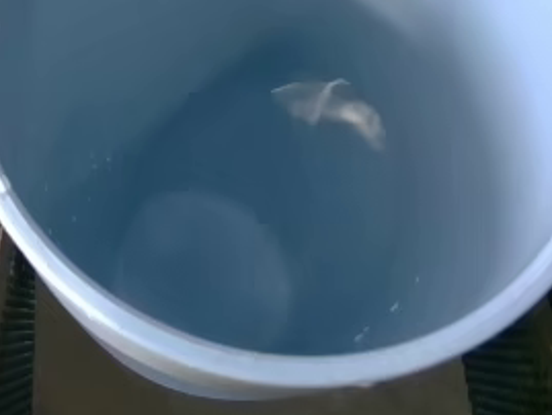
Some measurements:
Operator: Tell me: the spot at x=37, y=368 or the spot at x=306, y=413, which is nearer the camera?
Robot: the spot at x=306, y=413
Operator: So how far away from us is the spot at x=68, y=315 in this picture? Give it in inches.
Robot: 16.3 in
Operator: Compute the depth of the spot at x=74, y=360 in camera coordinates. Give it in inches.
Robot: 16.5 in
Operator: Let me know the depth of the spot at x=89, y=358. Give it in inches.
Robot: 16.2 in
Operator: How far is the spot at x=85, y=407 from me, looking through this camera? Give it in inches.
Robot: 16.7 in
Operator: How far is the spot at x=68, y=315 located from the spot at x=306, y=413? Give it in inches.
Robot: 6.8 in
